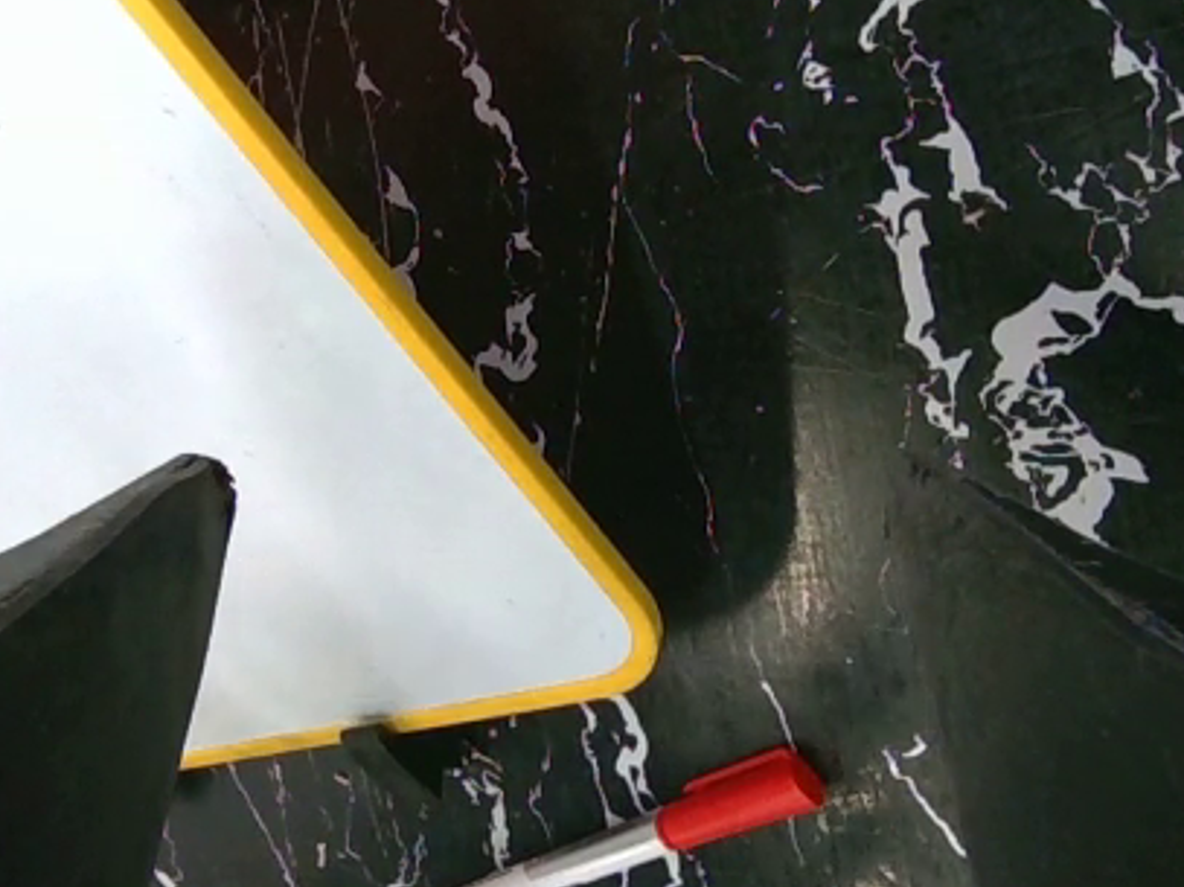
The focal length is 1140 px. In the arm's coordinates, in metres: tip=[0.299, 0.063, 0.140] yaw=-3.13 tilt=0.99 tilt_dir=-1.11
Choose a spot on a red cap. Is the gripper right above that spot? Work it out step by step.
Red cap: pixel (769, 789)
Going straight down, the gripper lands at: (882, 414)
Gap right in the image ≈ -0.024 m
Gap up in the image ≈ -0.088 m
Image right, in the arm's axes = (cos(yaw), sin(yaw)) = (cos(-3.13), sin(-3.13)) = (-1.000, -0.012)
Image up, in the arm's axes = (-sin(yaw), cos(yaw)) = (0.012, -1.000)
Move = gap right * image right + gap up * image up = -0.024 * (-1.000, -0.012) + (-0.088) * (0.012, -1.000) = (0.023, 0.088) m
New position = tip + move = (0.299, 0.063) + (0.023, 0.088) = (0.322, 0.151) m
Distance to move = sqrt(0.023^2 + 0.088^2) = 0.091 m
Lined up (within 0.02 m)? 0.091 >= 0.02, so no
